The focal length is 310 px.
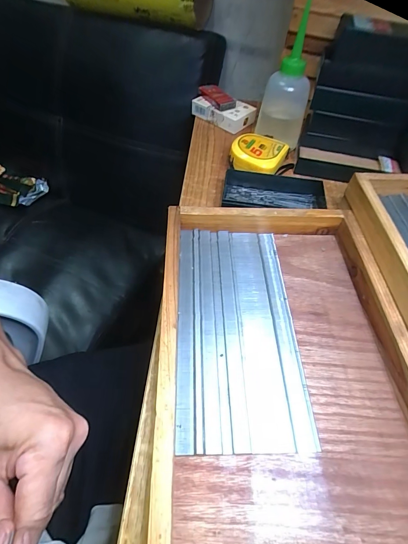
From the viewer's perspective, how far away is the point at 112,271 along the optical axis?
76.0 centimetres

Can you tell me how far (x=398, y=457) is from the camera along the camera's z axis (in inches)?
8.70

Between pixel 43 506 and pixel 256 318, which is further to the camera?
pixel 256 318

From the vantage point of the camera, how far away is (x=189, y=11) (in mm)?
596

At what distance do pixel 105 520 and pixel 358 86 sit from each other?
61.2cm

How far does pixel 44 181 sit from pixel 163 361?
34.35 inches

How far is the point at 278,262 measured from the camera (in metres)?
0.325

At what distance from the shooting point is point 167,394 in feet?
0.696

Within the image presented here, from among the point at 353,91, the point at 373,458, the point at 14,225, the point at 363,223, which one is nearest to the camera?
the point at 373,458

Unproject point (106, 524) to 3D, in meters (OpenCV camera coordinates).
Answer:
(-0.110, 0.285, 0.356)

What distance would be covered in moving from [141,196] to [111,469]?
30.34 inches

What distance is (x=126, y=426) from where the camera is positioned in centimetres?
46.7

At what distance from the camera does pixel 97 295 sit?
0.723m

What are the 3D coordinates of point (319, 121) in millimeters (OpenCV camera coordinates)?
(165, -215, 433)

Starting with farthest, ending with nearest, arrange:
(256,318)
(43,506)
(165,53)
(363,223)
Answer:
(165,53) → (363,223) → (256,318) → (43,506)

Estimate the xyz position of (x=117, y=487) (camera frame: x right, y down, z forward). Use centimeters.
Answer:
(-11.6, 28.8, 42.2)

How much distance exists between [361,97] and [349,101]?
14 mm

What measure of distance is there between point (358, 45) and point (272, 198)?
0.195m

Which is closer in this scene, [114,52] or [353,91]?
[353,91]

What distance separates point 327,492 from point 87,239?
2.446 ft

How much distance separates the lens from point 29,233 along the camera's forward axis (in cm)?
80.1

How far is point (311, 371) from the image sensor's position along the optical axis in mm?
256

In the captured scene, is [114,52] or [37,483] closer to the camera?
[37,483]
